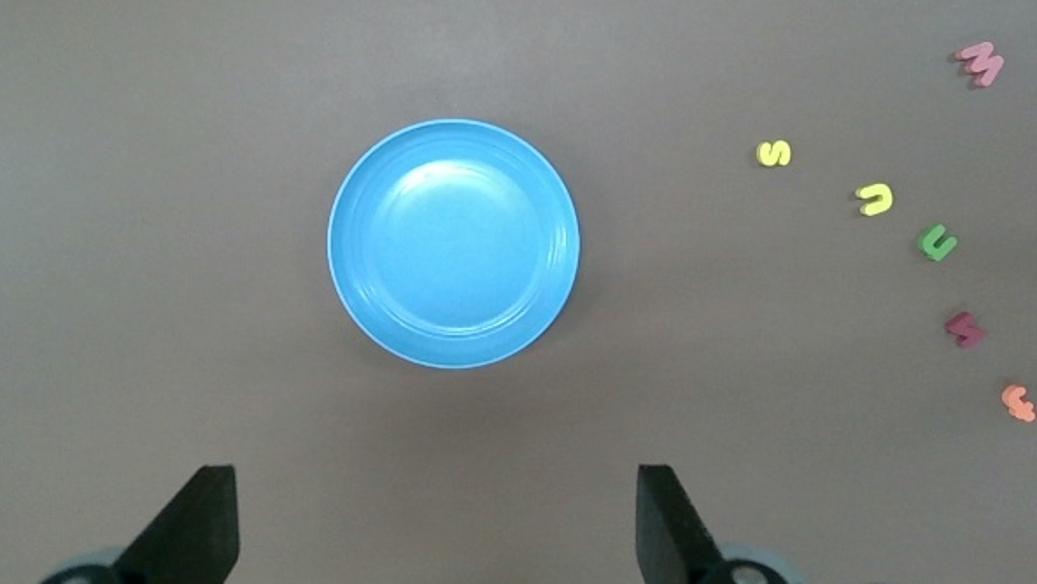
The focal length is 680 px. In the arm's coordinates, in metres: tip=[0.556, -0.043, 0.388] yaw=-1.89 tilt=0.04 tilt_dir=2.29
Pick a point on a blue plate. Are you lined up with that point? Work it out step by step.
Blue plate: at (454, 223)
Spot straight below the gripper: (479, 242)
Error right in the picture ≈ -0.019 m
Error up in the picture ≈ 0.016 m
Picture right, in the arm's axes = (cos(yaw), sin(yaw)) = (cos(-1.89), sin(-1.89)) = (-0.314, -0.949)
Picture up, in the arm's axes = (-sin(yaw), cos(yaw)) = (0.949, -0.314)
Move = error right · picture right + error up · picture up = -0.019 · (-0.314, -0.949) + 0.016 · (0.949, -0.314) = (0.021, 0.013) m
Target = tip + move = (0.556, -0.043) + (0.021, 0.013) = (0.577, -0.030) m
Length of the move = √(0.021² + 0.013²) = 0.025 m
Lined up (within 0.02 m)? 0.025 ≥ 0.02, so no
